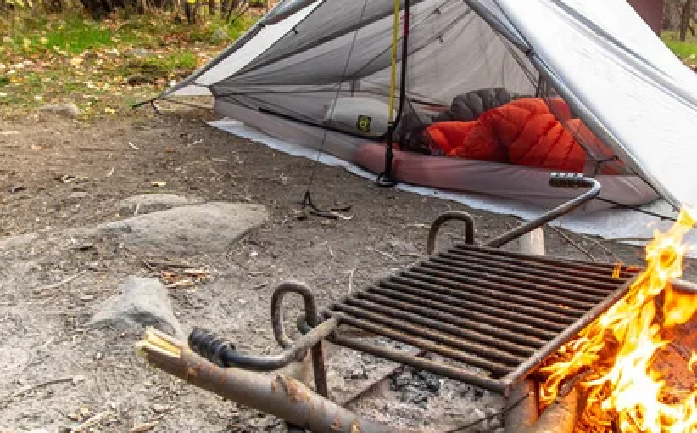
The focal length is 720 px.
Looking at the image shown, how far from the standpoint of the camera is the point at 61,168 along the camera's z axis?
4292mm

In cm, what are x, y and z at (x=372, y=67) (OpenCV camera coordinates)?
(17, -108, 517)

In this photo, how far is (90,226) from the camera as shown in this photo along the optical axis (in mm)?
3420

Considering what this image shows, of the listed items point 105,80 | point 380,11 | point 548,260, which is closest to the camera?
point 548,260

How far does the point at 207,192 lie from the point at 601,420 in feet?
8.88

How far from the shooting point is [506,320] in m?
1.67

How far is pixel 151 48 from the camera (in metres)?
7.28

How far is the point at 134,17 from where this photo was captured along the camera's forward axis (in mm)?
7789

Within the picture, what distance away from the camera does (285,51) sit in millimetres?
4828

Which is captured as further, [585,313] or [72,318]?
[72,318]

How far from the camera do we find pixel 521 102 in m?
4.08

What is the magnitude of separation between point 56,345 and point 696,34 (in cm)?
1509

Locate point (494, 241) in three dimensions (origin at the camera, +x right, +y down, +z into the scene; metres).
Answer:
(0.44, 0.08, 2.20)

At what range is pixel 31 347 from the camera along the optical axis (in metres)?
2.50

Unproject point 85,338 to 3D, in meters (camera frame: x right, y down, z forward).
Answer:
(-0.90, 0.42, 2.53)

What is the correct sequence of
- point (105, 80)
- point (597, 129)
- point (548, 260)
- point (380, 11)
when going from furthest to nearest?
point (105, 80), point (380, 11), point (597, 129), point (548, 260)

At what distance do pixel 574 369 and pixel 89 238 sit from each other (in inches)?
87.9

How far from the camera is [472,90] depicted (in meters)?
5.14

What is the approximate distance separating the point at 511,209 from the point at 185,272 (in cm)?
174

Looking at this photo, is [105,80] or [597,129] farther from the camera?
[105,80]

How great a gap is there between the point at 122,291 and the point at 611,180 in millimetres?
2361

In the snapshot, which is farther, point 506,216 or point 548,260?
point 506,216

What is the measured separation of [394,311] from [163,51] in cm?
614
